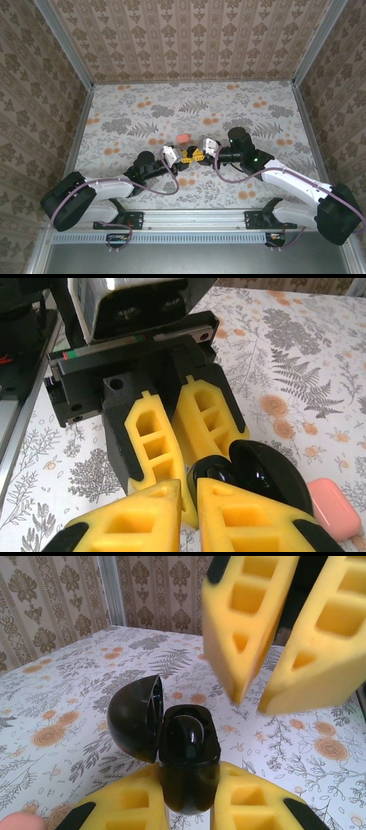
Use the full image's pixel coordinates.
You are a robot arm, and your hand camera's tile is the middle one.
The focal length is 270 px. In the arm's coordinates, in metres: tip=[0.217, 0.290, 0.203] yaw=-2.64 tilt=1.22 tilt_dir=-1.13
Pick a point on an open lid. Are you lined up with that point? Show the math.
Open lid: at (268, 478)
Going straight down, the gripper lands at: (183, 510)
Gap right in the picture ≈ 0.029 m
Gap up in the picture ≈ 0.006 m
Picture right, in the arm's axes = (cos(yaw), sin(yaw)) = (cos(-2.64), sin(-2.64)) = (-0.877, -0.481)
Picture up, in the arm's axes = (-sin(yaw), cos(yaw)) = (0.481, -0.877)
Move = gap right × picture right + gap up × picture up = 0.029 × (-0.877, -0.481) + 0.006 × (0.481, -0.877) = (-0.023, -0.019) m
New position = tip + move = (0.217, 0.290) + (-0.023, -0.019) = (0.194, 0.271) m
Length of the move = √((-0.023)² + (-0.019)²) = 0.030 m
Lined up (within 0.02 m)? 0.030 ≥ 0.02, so no
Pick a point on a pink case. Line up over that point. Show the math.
Pink case: at (334, 506)
Going straight down, the gripper lands at: (183, 510)
Gap right in the picture ≈ 0.177 m
Gap up in the picture ≈ 0.063 m
Picture right, in the arm's axes = (cos(yaw), sin(yaw)) = (cos(-2.64), sin(-2.64)) = (-0.877, -0.481)
Picture up, in the arm's axes = (-sin(yaw), cos(yaw)) = (0.481, -0.877)
Move = gap right × picture right + gap up × picture up = 0.177 × (-0.877, -0.481) + 0.063 × (0.481, -0.877) = (-0.125, -0.140) m
New position = tip + move = (0.217, 0.290) + (-0.125, -0.140) = (0.092, 0.150) m
Length of the move = √((-0.125)² + (-0.140)²) = 0.188 m
Lined up before the move (within 0.02 m)? 0.188 ≥ 0.02, so no
